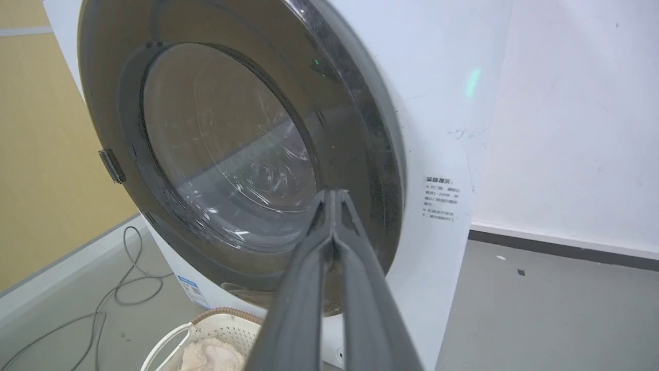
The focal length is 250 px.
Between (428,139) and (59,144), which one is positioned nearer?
(428,139)

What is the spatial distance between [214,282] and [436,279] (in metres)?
0.383

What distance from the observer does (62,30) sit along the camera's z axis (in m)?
0.366

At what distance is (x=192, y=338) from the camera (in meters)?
0.502

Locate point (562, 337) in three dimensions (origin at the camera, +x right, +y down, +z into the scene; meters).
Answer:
(0.535, 0.350, 0.543)

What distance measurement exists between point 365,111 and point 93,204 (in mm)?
1157

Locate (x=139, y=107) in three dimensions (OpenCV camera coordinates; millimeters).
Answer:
(-278, -113, 363)

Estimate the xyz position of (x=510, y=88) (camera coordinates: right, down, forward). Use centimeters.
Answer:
(44.3, -23.4, 59.9)

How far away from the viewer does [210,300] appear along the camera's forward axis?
62.5cm

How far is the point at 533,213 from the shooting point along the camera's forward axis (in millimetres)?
716

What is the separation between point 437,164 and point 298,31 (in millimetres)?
163

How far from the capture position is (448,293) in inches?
12.08

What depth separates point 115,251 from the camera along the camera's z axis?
984mm

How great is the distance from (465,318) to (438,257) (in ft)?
1.527

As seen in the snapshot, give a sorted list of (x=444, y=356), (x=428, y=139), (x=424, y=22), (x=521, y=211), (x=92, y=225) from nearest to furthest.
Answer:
1. (x=424, y=22)
2. (x=428, y=139)
3. (x=444, y=356)
4. (x=521, y=211)
5. (x=92, y=225)

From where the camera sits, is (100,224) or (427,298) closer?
(427,298)

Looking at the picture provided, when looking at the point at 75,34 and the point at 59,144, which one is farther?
the point at 59,144

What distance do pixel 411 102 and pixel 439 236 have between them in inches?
5.70

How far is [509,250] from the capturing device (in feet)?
2.557

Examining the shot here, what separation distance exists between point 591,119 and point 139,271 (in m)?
1.402

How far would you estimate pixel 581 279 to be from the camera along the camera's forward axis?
25.99 inches

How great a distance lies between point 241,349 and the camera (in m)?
0.518

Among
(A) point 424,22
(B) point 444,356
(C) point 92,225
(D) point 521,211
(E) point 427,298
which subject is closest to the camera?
(A) point 424,22
